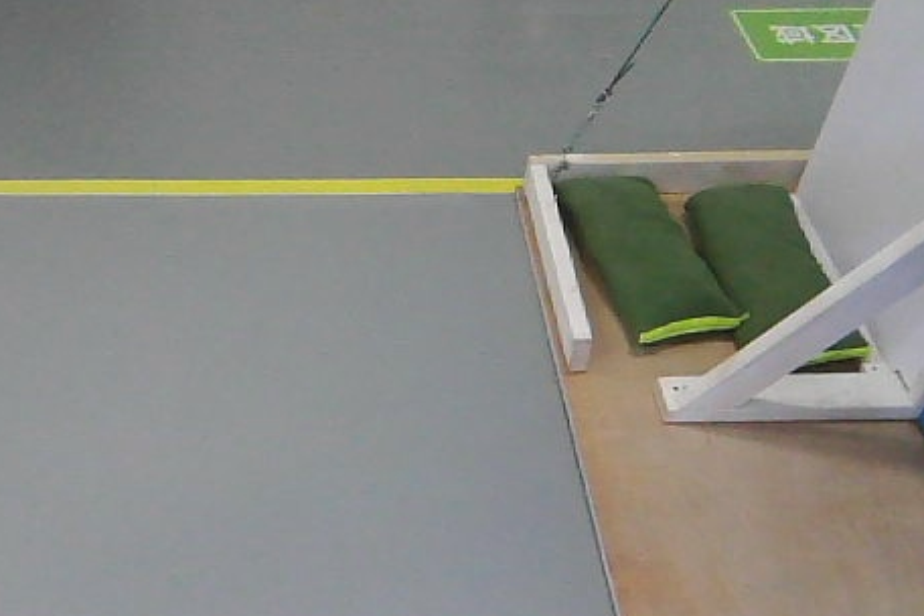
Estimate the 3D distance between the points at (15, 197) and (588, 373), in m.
1.272
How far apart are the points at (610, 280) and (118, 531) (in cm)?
99.4
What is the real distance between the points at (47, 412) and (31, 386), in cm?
8.8
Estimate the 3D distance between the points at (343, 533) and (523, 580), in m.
0.286
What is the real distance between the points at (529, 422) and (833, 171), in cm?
79.7
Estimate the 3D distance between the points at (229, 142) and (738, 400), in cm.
131.0
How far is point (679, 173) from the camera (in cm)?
205.8
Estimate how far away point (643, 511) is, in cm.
156.3
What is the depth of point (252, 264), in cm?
196.5
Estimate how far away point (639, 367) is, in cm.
175.5
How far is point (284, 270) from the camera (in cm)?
195.5
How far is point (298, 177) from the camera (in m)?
2.168
